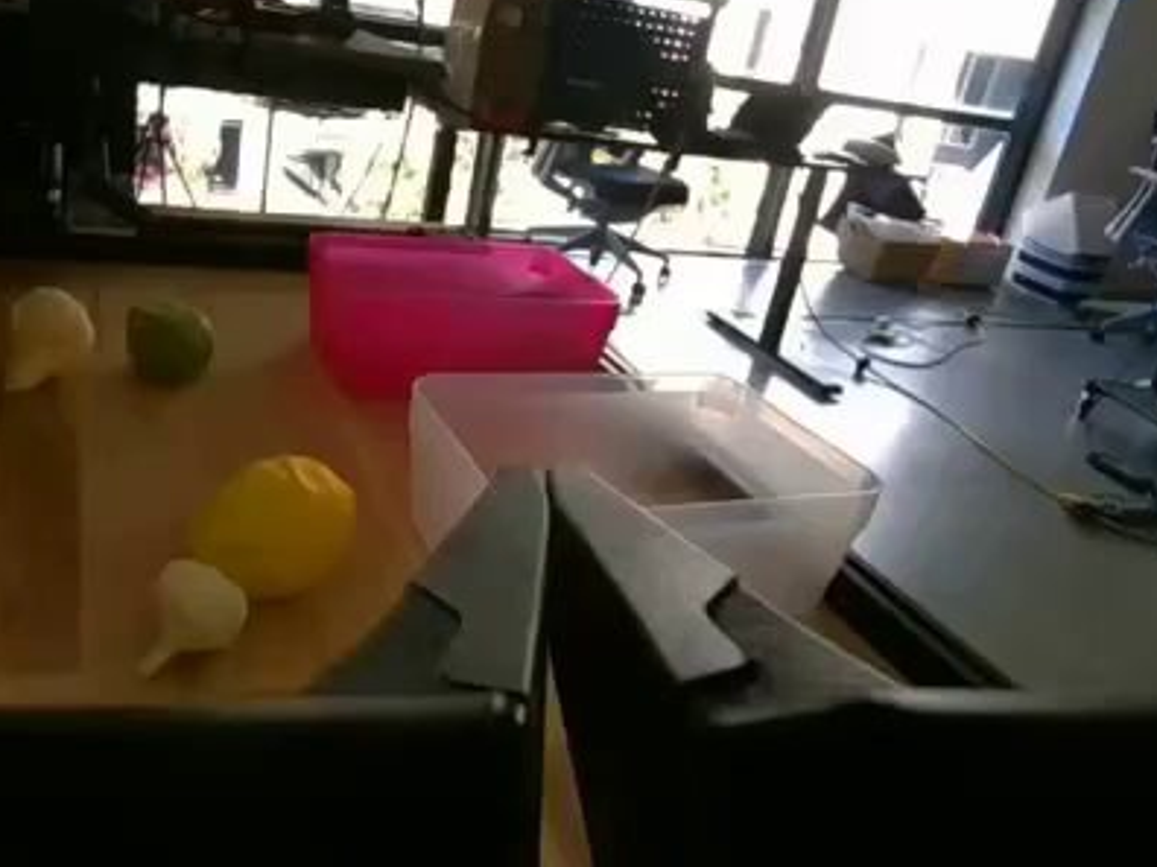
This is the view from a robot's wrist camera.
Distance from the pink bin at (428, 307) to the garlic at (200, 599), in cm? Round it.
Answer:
26 cm.
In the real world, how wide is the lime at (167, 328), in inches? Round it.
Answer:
2 in.
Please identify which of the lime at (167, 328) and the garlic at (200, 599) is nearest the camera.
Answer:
The garlic.
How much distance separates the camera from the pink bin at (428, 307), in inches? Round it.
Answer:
22 in.
